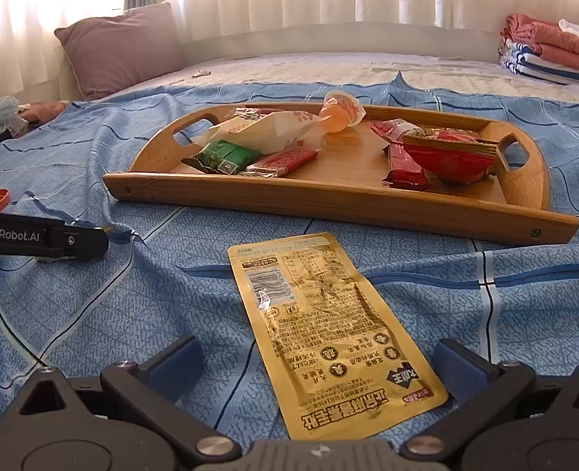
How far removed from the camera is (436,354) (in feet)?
0.407

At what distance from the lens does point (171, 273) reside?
0.189 meters

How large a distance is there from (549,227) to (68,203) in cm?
41.0

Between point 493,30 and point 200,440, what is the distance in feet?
5.707

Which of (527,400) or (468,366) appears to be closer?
(527,400)

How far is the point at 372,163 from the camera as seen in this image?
0.306 meters

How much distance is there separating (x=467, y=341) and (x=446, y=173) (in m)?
0.135

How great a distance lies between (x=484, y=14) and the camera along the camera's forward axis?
1.181 metres

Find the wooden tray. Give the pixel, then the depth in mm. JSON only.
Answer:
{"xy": [471, 225], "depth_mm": 205}

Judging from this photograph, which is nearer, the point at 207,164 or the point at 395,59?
the point at 207,164

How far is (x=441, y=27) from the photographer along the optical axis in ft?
4.107

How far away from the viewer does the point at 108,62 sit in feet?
4.141

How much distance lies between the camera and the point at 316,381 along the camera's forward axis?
13.1 centimetres

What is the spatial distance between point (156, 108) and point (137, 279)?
557 mm

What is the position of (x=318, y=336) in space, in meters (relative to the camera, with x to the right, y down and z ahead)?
(0.012, 0.043, 0.150)

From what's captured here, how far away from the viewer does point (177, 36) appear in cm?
158.0

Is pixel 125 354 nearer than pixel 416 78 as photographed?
Yes

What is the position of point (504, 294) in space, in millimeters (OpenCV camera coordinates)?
(106, 28, 154)
